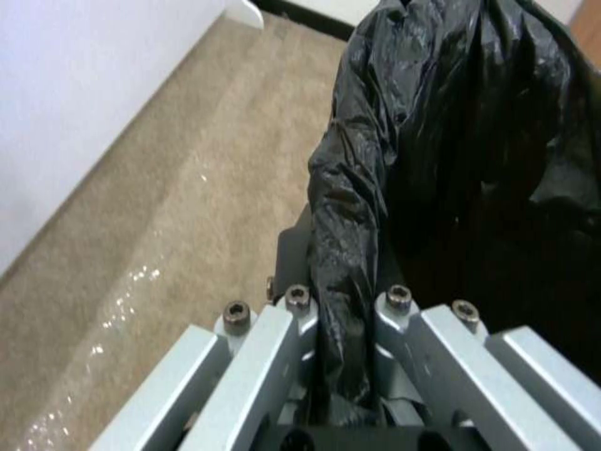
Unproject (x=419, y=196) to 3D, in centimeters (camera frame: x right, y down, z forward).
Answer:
(6.9, -1.2, 18.2)

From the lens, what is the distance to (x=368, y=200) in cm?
11.6

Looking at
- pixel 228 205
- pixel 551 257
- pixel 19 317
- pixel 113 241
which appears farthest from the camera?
pixel 228 205

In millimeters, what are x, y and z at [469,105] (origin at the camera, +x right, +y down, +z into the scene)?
(94, -50, 173)

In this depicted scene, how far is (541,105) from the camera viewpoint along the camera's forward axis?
0.167m

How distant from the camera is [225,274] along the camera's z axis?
1.801 ft

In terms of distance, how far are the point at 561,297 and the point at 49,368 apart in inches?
22.57

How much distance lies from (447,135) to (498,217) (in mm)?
54

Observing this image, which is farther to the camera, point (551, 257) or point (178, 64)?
point (178, 64)

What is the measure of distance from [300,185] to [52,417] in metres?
0.509

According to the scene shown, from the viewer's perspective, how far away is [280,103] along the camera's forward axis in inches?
33.14

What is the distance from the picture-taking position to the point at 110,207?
1.870 feet

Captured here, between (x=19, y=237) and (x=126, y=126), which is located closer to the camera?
(x=19, y=237)

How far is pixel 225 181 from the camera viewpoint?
659 mm

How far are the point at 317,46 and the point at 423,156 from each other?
0.973 meters

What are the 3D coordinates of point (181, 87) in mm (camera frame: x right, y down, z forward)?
(-314, -265, 790)

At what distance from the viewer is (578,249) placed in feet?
0.561

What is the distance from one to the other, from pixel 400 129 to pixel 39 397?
51.8 centimetres

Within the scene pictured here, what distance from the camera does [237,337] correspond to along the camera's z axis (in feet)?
0.307

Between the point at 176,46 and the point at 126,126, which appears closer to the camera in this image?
the point at 126,126

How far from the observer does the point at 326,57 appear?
1016mm

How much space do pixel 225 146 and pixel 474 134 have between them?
61.2cm

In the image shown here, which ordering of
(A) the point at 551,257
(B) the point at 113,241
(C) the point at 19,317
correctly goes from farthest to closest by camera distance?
1. (B) the point at 113,241
2. (C) the point at 19,317
3. (A) the point at 551,257
